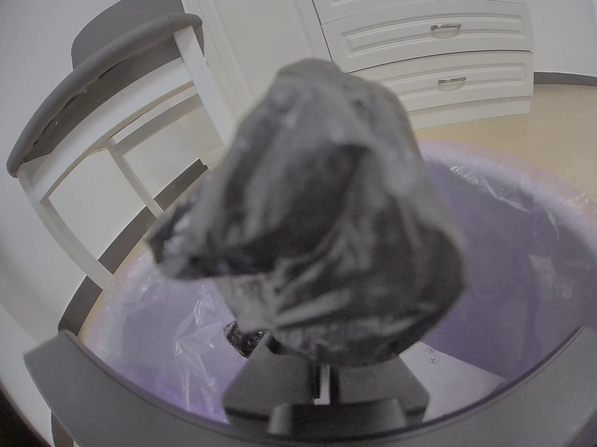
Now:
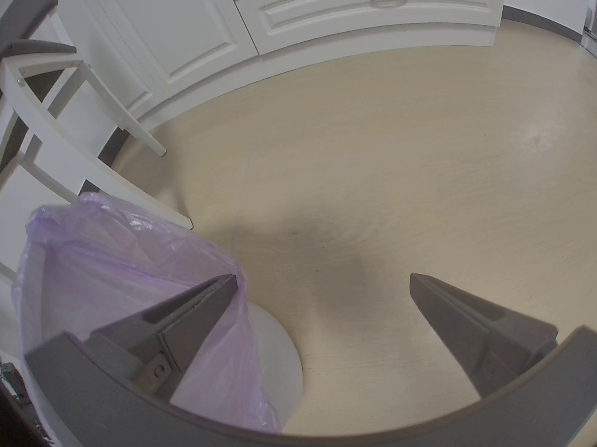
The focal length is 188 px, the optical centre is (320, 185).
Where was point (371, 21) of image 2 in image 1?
[438, 101]
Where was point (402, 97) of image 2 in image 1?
hidden
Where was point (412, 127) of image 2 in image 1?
hidden
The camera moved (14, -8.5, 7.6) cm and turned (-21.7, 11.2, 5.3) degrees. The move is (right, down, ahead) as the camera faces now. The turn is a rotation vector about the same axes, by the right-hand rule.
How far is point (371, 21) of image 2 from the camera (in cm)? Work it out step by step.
In image 1: (438, 101)
Lens distortion: too large to triangulate
Estimated depth: about 41.2 cm
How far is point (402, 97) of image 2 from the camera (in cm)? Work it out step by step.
In image 1: hidden, so can't triangulate
Estimated depth: about 35.7 cm
